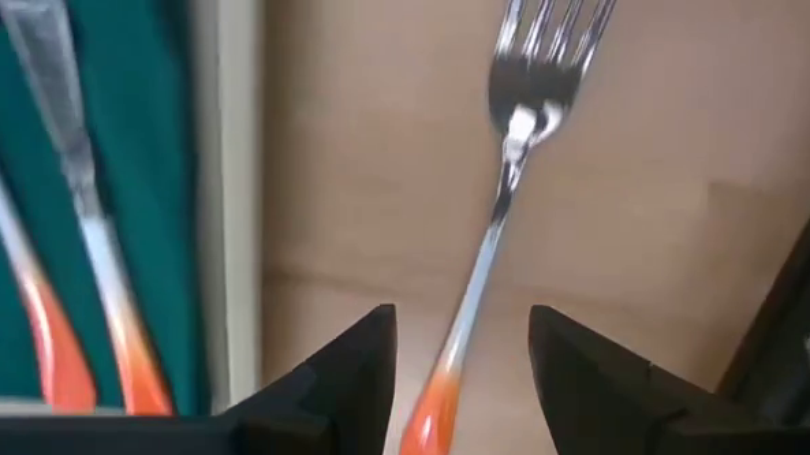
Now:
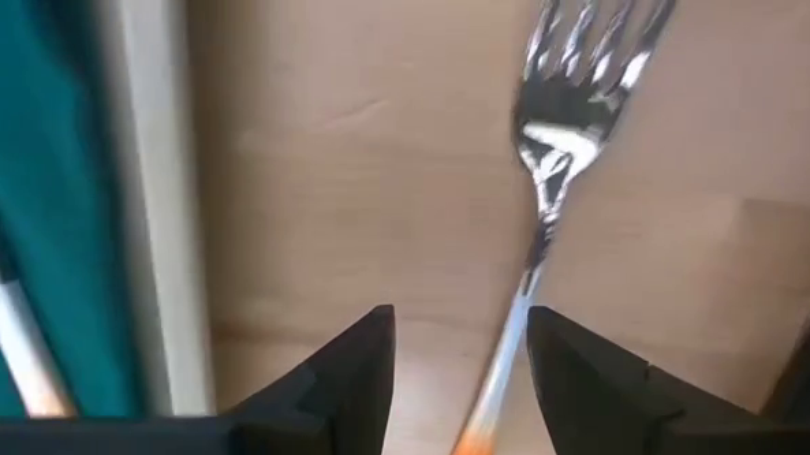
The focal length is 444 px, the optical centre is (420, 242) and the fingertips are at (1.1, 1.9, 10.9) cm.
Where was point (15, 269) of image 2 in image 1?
[110, 208]
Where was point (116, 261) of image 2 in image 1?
[191, 207]
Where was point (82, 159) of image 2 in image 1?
[174, 124]
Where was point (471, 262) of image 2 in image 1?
[448, 214]
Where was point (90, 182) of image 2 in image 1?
[180, 144]
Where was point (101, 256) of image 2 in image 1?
[179, 201]
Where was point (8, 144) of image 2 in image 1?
[120, 108]
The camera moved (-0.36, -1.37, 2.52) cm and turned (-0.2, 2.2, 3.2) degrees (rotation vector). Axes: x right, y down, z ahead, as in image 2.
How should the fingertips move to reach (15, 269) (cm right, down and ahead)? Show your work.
In image 1: (110, 208)
Lens distortion: small
With the camera's turn undone = (110, 208) rotated by (0.2, -2.2, -3.2) degrees = (82, 224)
Disparity in x = 82 − 15 = 67 px
Pixels from centre = 82 − 420 = -338 px
Depth = (focal length × move right − pixels from centre × move ahead) / disparity = (444 × (-0.36) − (-338) × 2.52) / 67 = (-159.84 − (-851.76)) / 67 = 691.92 / 67 = 10.3 cm
Right of the camera = (x − centre x) × depth / focal length = (15 − 420) × 10.3 / 444 = -9.4 cm
Down from the camera = (y − centre y) × depth / focal length = (269 − 242) × 10.3 / 444 = 0.6 cm
From the fingertips = (right, down, depth) − fingertips = (-9.4, 0.6, 10.3) − (1.1, 1.9, 10.9) = (-10.5, -1.3, -0.6) cm
If I closed now, would that point be between the fingertips? no
